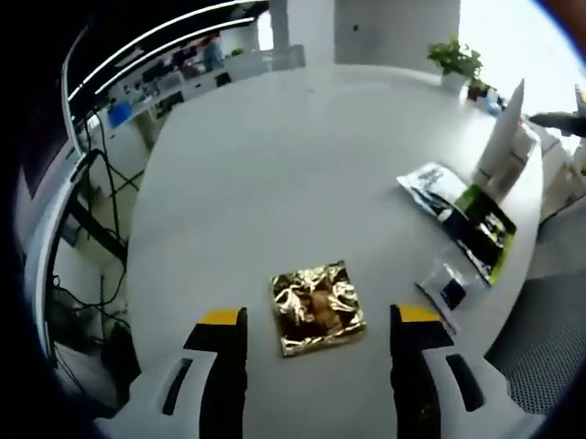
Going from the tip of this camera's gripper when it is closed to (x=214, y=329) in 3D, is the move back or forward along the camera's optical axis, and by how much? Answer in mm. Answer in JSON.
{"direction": "back", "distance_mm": 49}

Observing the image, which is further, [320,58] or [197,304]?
[320,58]

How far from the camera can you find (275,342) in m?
0.119

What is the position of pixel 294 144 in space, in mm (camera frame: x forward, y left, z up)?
(264, 25, 118)

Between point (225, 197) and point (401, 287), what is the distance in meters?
0.201

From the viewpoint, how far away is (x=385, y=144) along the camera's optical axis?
0.837 feet

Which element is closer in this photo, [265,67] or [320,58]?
[265,67]

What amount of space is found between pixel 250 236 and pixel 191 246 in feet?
0.215

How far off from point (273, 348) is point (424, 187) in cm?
22.3

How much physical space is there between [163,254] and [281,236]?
136 millimetres

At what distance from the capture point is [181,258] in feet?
0.529

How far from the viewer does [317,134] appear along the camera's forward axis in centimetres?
27.7

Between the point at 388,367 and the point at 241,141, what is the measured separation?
34.4cm

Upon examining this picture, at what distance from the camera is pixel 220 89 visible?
25.21 inches

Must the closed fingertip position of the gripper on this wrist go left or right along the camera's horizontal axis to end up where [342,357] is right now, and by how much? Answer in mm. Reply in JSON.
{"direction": "right", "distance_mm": 24}

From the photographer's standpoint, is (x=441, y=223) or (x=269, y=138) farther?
(x=269, y=138)

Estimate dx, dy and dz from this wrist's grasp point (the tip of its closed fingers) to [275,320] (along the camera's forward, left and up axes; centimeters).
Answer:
(0.4, 2.4, -1.9)

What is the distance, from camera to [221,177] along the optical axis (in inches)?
9.00

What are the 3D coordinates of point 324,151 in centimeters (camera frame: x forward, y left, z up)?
(24.7, -1.8, 9.9)

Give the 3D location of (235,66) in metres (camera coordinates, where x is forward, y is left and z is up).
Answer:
(0.763, 0.431, 0.907)

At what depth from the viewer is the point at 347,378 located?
0.100m

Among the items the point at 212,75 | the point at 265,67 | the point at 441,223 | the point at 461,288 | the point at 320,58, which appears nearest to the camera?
the point at 461,288

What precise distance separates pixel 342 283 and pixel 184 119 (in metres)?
0.624

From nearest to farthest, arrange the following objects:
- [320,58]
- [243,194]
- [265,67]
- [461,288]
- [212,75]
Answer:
[461,288] → [243,194] → [265,67] → [212,75] → [320,58]

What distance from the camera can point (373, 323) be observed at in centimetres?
12.3

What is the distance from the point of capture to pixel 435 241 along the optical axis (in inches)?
6.18

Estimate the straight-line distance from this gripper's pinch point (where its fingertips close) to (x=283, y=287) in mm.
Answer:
27
